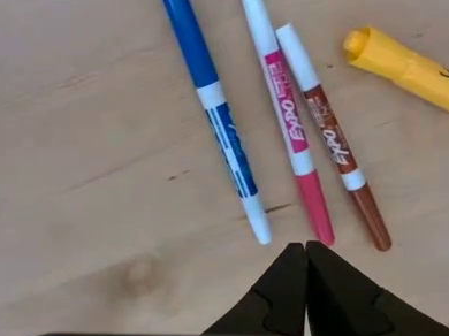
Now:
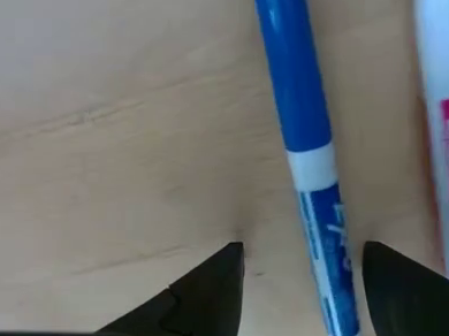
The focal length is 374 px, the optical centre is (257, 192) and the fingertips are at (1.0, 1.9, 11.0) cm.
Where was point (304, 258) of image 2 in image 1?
[216, 154]
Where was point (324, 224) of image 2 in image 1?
[226, 125]
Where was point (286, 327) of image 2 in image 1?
[209, 206]
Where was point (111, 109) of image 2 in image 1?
[84, 77]
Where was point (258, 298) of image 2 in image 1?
[189, 189]
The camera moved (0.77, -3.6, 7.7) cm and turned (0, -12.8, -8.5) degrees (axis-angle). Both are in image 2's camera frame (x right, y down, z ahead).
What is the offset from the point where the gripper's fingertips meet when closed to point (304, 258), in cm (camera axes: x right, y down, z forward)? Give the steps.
In image 1: (216, 154)
Lens distortion: small
Corrected for the turn = (216, 154) rotated by (0, 12.8, 8.5) degrees = (306, 154)
Shift in y = 154 - 258 = -104 px
Pixels from centre = 154 - 192 = -38 px
Depth = (focal length * move down - pixels from centre * move ahead) / shift = (374 * (-3.6) - (-38) * 7.7) / (-104) = (-1346.4 - (-292.6)) / (-104) = -1053.8 / (-104) = 10.1 cm
Right of the camera = (x - centre x) * depth / focal length = (304 - 257) * 10.1 / 374 = 1.3 cm
Down from the camera = (y - centre y) * depth / focal length = (258 - 192) * 10.1 / 374 = 1.8 cm
Offset = (right, down, depth) - fingertips = (1.3, 1.8, 10.1) - (1.0, 1.9, 11.0) = (0.3, -0.1, -0.9) cm
Would the fingertips close on that exact spot? yes
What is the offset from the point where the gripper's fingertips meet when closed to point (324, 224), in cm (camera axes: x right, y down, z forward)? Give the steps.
In image 1: (226, 125)
Lens distortion: small
Corrected for the turn = (226, 125) rotated by (0, 12.8, 8.5) degrees = (320, 127)
Shift in y = 127 - 224 = -97 px
Pixels from centre = 127 - 192 = -65 px
Depth = (focal length * move down - pixels from centre * move ahead) / shift = (374 * (-3.6) - (-65) * 7.7) / (-97) = (-1346.4 - (-500.5)) / (-97) = -845.9 / (-97) = 8.7 cm
Right of the camera = (x - centre x) * depth / focal length = (324 - 257) * 8.7 / 374 = 1.6 cm
Down from the camera = (y - centre y) * depth / focal length = (224 - 192) * 8.7 / 374 = 0.7 cm
Offset = (right, down, depth) - fingertips = (1.6, 0.7, 8.7) - (1.0, 1.9, 11.0) = (0.6, -1.2, -2.3) cm
Would the fingertips close on that exact spot? no
